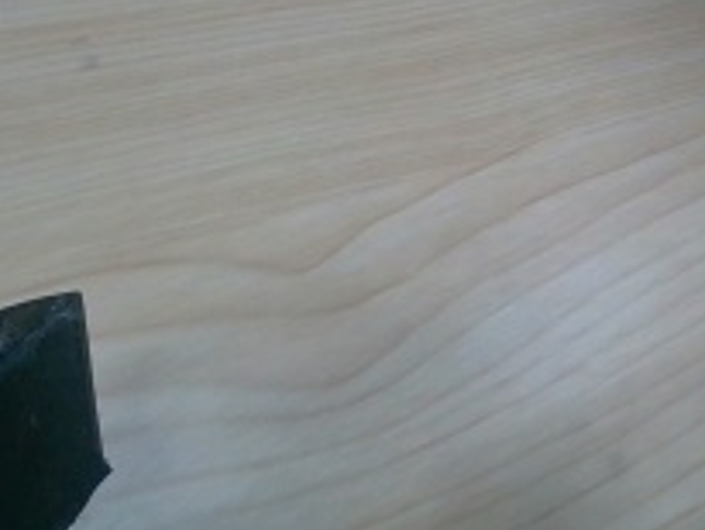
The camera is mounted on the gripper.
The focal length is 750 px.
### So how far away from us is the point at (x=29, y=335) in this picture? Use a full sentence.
The point at (x=29, y=335) appears at a camera distance of 3.1in.

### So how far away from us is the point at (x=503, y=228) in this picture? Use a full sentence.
The point at (x=503, y=228) appears at a camera distance of 6.1in.

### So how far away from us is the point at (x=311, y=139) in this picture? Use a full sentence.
The point at (x=311, y=139) appears at a camera distance of 6.5in.

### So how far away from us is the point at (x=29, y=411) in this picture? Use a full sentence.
The point at (x=29, y=411) appears at a camera distance of 3.0in.

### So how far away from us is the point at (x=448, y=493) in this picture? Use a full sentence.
The point at (x=448, y=493) appears at a camera distance of 4.7in.

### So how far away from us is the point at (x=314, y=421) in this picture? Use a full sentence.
The point at (x=314, y=421) appears at a camera distance of 5.0in.

